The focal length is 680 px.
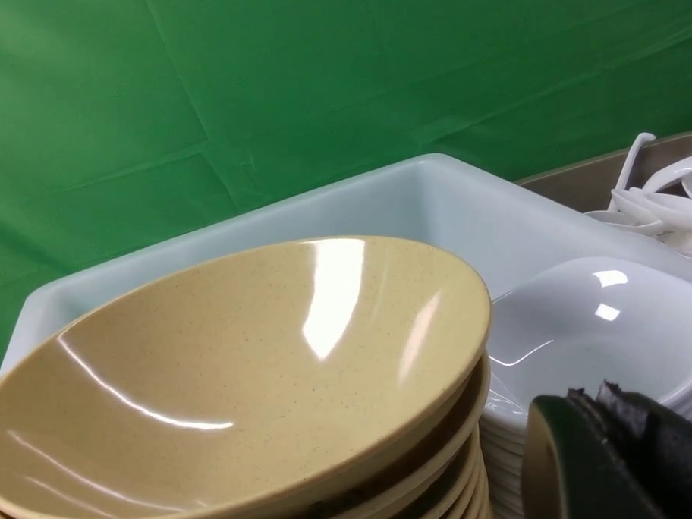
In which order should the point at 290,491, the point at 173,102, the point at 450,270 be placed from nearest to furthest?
the point at 290,491, the point at 450,270, the point at 173,102

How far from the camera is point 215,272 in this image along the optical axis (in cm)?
37.1

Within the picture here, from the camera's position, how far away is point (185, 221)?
0.633m

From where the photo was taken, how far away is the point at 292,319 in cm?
35.5

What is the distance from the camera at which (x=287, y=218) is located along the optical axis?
0.616m

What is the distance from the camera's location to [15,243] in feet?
1.972

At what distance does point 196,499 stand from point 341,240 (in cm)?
14.5

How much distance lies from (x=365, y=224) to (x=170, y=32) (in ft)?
0.774

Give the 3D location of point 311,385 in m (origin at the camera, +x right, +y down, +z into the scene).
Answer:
(-0.017, 0.062, 0.333)

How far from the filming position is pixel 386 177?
0.629m

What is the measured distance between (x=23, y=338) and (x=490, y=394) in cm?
33.2

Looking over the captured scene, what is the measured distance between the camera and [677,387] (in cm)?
29.6

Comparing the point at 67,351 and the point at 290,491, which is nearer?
the point at 290,491

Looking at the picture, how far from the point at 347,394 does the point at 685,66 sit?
1.878 feet

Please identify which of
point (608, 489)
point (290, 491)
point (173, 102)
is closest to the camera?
point (608, 489)

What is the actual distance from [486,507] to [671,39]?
575 millimetres

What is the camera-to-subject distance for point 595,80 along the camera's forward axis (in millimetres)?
686

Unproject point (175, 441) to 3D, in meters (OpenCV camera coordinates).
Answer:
(-0.080, 0.085, 0.317)

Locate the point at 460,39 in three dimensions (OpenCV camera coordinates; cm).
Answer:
(10.5, -20.2, 63.8)

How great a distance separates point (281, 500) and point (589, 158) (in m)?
0.606

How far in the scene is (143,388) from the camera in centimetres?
33.1

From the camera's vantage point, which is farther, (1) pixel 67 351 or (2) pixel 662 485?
(1) pixel 67 351
